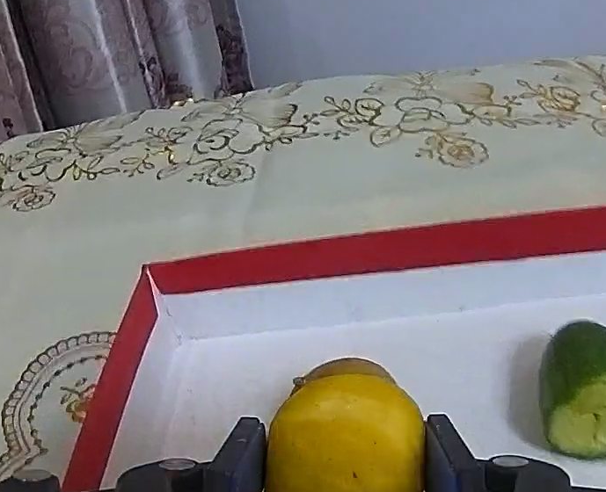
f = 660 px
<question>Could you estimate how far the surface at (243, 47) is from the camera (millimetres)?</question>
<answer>The surface at (243, 47) sits about 1168 millimetres away.</answer>
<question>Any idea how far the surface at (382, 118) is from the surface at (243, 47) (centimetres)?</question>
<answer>I get 86.3 centimetres.</answer>
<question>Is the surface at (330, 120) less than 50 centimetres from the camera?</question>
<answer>yes</answer>
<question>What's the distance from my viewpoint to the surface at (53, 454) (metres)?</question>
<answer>0.210 metres from the camera.</answer>
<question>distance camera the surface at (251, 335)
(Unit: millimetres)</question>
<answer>About 238 millimetres from the camera.</answer>
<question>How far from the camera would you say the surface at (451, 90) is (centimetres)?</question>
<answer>Somewhere near 39.1 centimetres.</answer>
